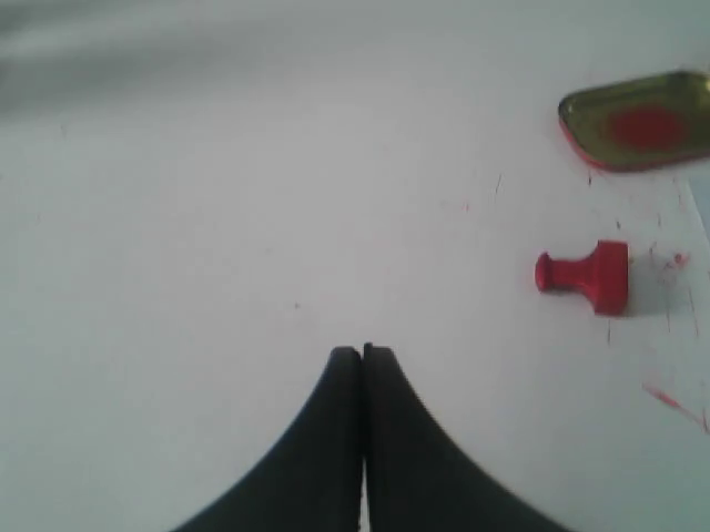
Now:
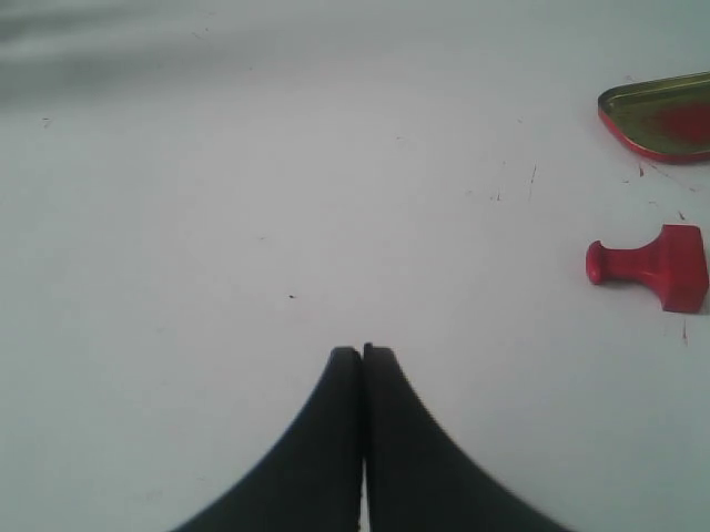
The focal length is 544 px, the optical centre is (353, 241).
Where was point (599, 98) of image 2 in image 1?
[560, 103]
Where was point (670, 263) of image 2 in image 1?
[600, 276]
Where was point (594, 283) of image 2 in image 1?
[540, 290]
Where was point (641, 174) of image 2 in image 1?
[590, 182]
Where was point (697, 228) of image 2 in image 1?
[625, 244]
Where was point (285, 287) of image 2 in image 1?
[288, 299]
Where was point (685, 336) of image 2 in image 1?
[609, 340]
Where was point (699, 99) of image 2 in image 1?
[647, 103]
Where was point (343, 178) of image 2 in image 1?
[332, 191]
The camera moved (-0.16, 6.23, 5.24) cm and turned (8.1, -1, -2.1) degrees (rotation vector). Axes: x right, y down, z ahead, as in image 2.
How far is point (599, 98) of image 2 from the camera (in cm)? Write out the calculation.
Match in image 1: (560, 103)
Lens distortion: small
Without the rotation = (560, 103) rotated by (-8.1, 1, 2.1) degrees = (569, 189)
Shift in y = 189 - 98 = 91 px
Pixels from centre = 189 - 241 = -52 px
Depth = (focal length × move down - pixels from centre × move ahead) / shift = (544 × 6.23 - (-52) × 5.24) / 91 = (3389.12 - (-272.48)) / 91 = 3661.6 / 91 = 40.2 cm
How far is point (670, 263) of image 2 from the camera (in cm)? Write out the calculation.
Match in image 1: (600, 276)
Lens distortion: small
Without the rotation = (600, 276) rotated by (-8.1, 1, 2.1) degrees = (614, 365)
Shift in y = 365 - 263 = 102 px
Pixels from centre = 365 - 241 = 124 px
Depth = (focal length × move down - pixels from centre × move ahead) / shift = (544 × 6.23 - 124 × 5.24) / 102 = (3389.12 - 649.76) / 102 = 2739.36 / 102 = 26.9 cm
